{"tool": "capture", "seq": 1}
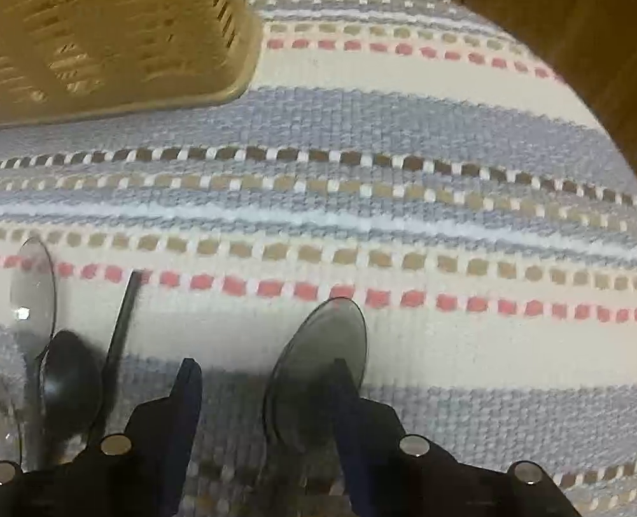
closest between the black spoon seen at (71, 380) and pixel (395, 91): black spoon seen at (71, 380)
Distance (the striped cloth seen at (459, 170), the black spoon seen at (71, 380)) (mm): 175
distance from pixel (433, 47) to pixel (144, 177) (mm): 158
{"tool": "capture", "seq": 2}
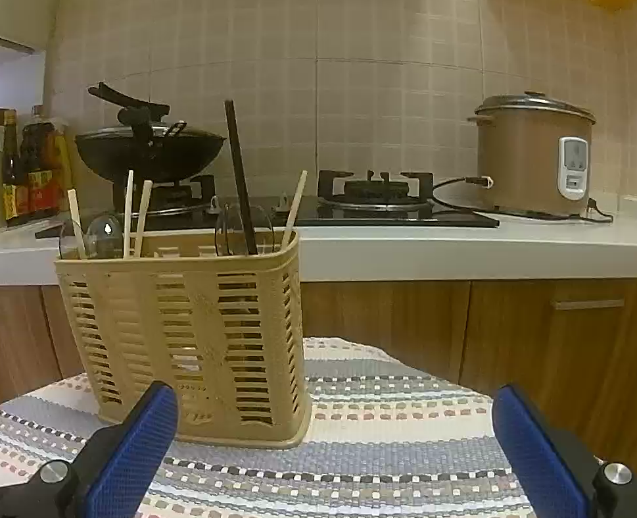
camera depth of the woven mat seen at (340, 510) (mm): 213
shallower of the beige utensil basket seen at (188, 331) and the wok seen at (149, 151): beige utensil basket
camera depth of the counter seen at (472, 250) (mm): 463
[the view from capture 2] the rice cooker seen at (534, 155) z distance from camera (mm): 689
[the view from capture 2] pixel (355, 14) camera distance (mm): 934
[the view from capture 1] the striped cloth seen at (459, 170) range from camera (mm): 156
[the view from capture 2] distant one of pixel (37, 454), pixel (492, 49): pixel (492, 49)
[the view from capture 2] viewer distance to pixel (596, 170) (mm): 1032
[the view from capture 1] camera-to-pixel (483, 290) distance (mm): 141
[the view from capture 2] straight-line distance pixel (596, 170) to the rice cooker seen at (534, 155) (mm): 575
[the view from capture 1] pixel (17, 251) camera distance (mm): 149
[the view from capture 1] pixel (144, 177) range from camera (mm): 158
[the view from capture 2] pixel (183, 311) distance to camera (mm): 249
